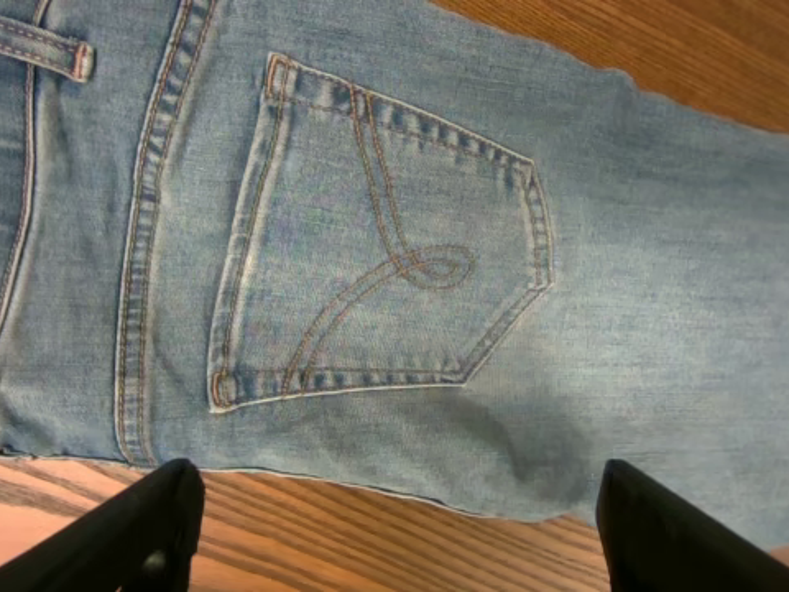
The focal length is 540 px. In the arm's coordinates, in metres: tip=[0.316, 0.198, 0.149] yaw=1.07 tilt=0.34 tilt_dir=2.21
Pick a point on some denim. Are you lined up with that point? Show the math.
Denim: pixel (316, 239)
Spot straight below the gripper: (352, 319)
Gap right in the image ≈ -0.015 m
Gap up in the image ≈ 0.038 m
Image right, in the arm's axes = (cos(yaw), sin(yaw)) = (cos(1.07), sin(1.07)) = (0.480, 0.877)
Image up, in the arm's axes = (-sin(yaw), cos(yaw)) = (-0.877, 0.480)
Move = gap right * image right + gap up * image up = -0.015 * (0.480, 0.877) + 0.038 * (-0.877, 0.480) = (-0.041, 0.005) m
Goal = tip + move = (0.316, 0.198) + (-0.041, 0.005) = (0.275, 0.203) m
Distance to move = sqrt((-0.041)^2 + 0.005^2) = 0.041 m
Lined up (within 0.02 m)? 0.041 >= 0.02, so no
